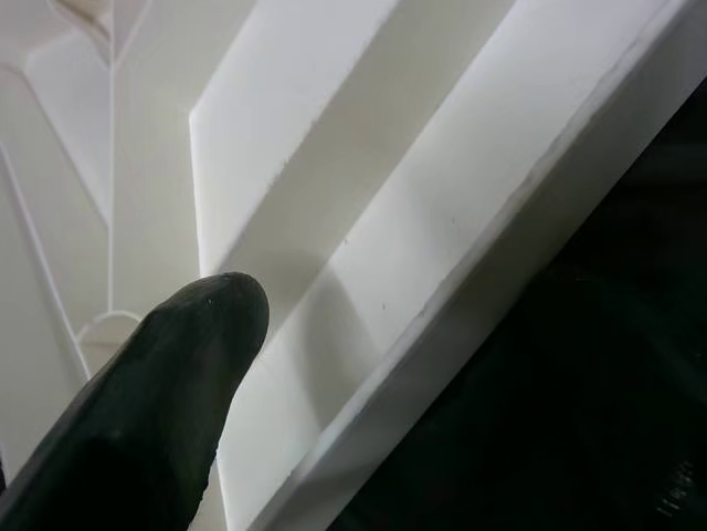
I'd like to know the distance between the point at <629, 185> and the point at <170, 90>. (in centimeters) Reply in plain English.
~17.7 cm
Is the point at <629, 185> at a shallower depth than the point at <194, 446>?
No.
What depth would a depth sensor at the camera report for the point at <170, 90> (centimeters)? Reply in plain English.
It's about 19.0 cm away.
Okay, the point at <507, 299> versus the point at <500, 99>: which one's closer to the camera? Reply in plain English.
The point at <507, 299> is closer.
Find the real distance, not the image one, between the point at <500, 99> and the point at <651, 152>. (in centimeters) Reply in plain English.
That's roughly 3.8 cm.
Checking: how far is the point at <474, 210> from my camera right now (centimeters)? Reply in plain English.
Maybe 10.8 cm.
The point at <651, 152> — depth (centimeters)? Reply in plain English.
Roughly 8.7 cm from the viewpoint.
